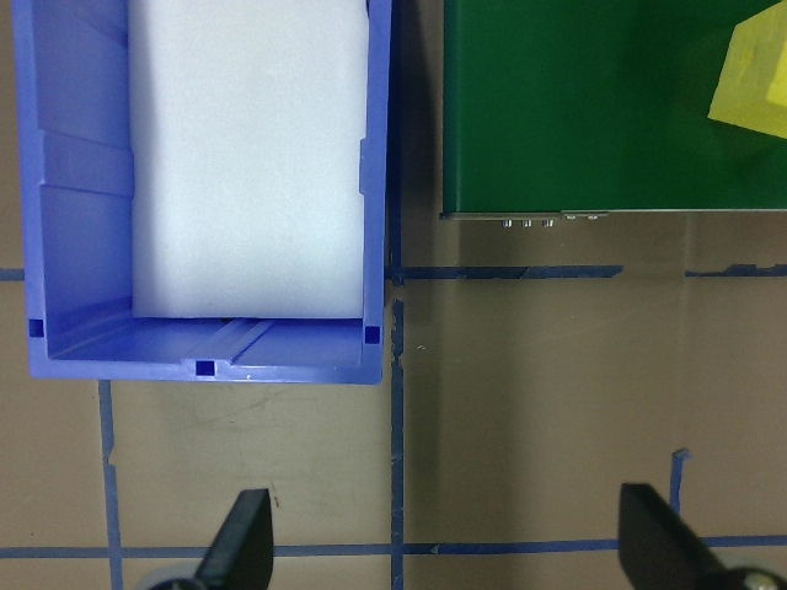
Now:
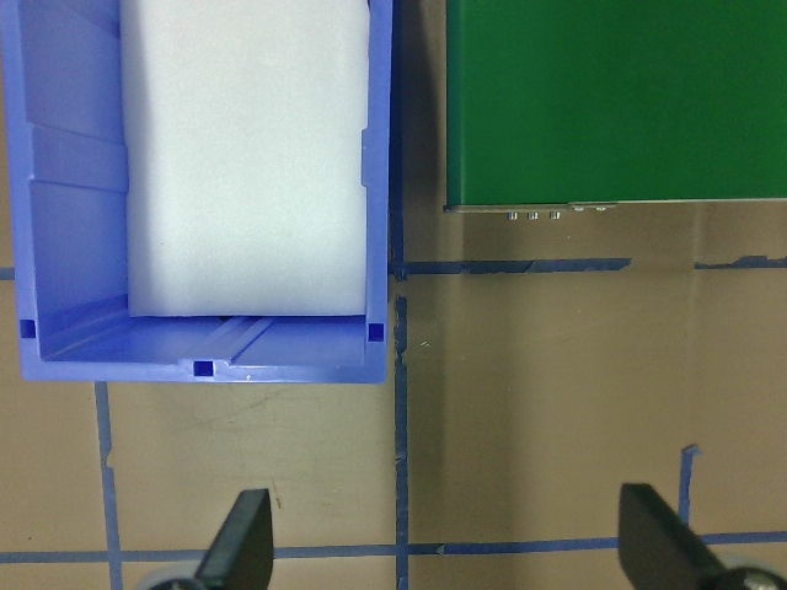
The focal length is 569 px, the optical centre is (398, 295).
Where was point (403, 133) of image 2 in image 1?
[402, 141]
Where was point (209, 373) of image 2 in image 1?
[211, 372]
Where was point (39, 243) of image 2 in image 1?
[49, 246]
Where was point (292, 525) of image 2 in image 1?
[290, 524]
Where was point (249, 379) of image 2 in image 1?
[249, 378]
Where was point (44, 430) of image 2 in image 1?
[49, 428]
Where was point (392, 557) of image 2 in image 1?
[388, 556]
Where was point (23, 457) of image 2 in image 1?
[28, 455]
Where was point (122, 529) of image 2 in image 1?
[123, 526]
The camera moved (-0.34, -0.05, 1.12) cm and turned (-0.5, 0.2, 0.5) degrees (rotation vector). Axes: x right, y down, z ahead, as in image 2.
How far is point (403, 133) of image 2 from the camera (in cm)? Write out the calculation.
Match in image 1: (402, 141)
Lens distortion: small
Corrected for the turn = (402, 141) rotated by (0.5, -0.2, -0.5) degrees = (399, 136)
Parallax in x = 399 − 403 = -4 px, too small to triangulate
Estimated depth ≈ 44.2 cm
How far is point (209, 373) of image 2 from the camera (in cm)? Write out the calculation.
Match in image 1: (211, 372)
Lens distortion: small
Corrected for the turn = (211, 372) rotated by (0.5, -0.2, -0.5) degrees = (210, 369)
Parallax in y = 369 − 373 = -4 px, too small to triangulate
Estimated depth ≈ 31.9 cm
